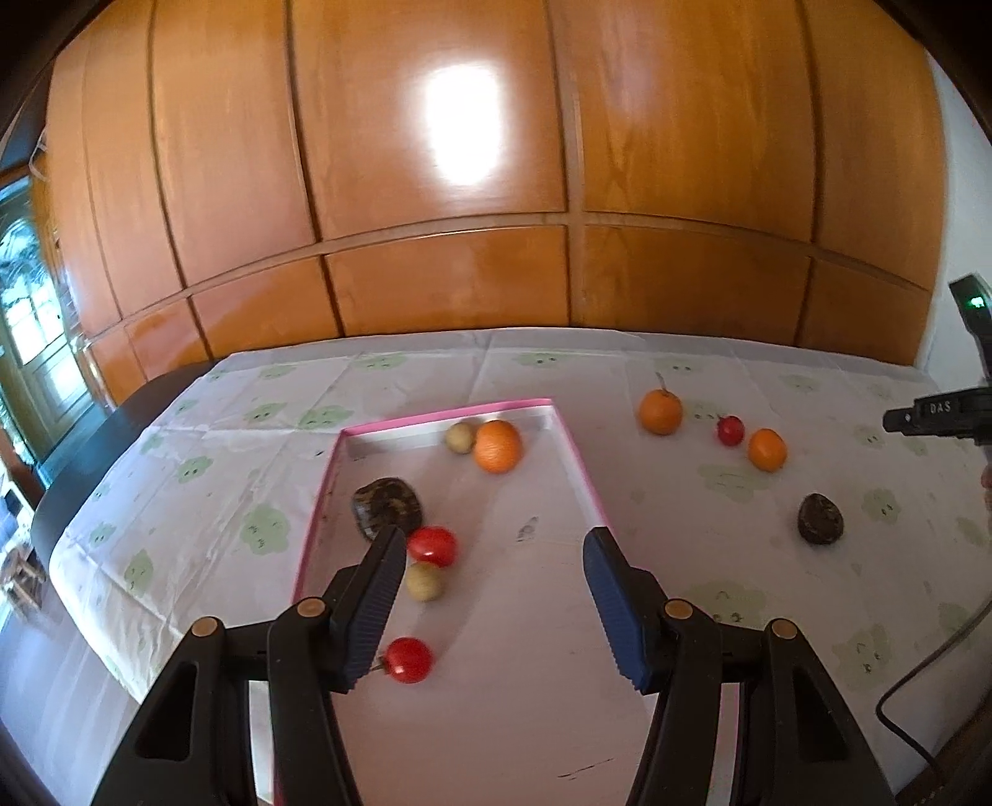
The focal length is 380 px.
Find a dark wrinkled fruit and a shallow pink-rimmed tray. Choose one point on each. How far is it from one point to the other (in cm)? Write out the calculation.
Dark wrinkled fruit: at (387, 502), depth ~ 23.5 cm
Shallow pink-rimmed tray: at (525, 712), depth ~ 15.4 cm
Difference across the image ~ 12.7 cm
Depth difference = 23.5 - 15.4 = 8.1 cm
Straight-line distance = sqrt(difference across the image**2 + depth difference**2) = sqrt(12.7**2 + 8.1**2) = 15.1 cm
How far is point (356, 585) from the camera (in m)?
0.081
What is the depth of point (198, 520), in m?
0.277
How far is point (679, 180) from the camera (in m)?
0.370
